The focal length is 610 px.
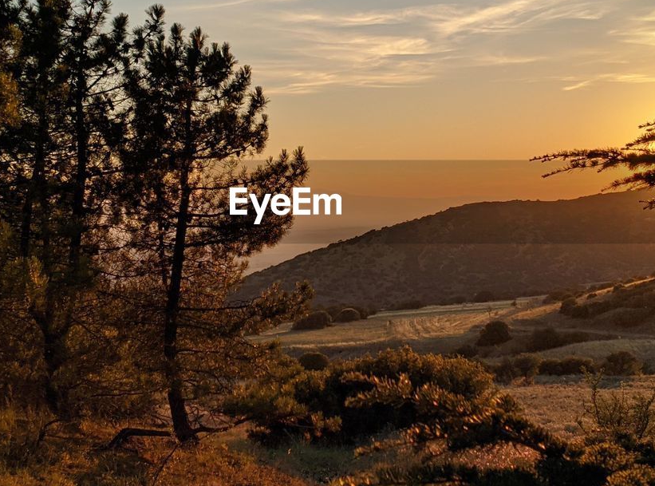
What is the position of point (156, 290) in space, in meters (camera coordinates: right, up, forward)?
(-3.85, -1.06, 14.02)

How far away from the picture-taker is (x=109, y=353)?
1326cm

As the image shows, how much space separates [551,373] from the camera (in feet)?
99.5

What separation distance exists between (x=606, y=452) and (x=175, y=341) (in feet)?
37.6

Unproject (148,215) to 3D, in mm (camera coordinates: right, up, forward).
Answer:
(-4045, 659, 13931)

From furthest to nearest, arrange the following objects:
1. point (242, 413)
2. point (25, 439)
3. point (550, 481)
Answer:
point (242, 413) → point (25, 439) → point (550, 481)

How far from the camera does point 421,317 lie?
54.3 metres

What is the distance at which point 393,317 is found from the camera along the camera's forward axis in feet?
183

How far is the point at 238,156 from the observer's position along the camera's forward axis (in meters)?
13.9

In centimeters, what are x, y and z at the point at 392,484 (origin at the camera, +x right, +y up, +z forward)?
(33, -121, 312)

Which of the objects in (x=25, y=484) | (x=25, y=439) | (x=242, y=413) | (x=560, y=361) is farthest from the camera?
(x=560, y=361)

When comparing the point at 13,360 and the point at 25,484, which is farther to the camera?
the point at 13,360

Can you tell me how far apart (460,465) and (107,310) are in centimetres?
1171

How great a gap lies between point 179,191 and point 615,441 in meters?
11.2

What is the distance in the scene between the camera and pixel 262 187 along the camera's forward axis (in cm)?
1394

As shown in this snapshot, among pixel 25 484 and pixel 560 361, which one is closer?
pixel 25 484

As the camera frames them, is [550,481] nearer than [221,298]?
Yes

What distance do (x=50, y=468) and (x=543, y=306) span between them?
50.4m

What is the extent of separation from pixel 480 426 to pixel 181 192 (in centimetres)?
1128

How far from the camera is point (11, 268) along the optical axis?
10907 millimetres

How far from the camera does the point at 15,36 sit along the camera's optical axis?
12.8 metres

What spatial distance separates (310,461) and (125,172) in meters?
7.78

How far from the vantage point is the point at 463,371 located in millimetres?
16055
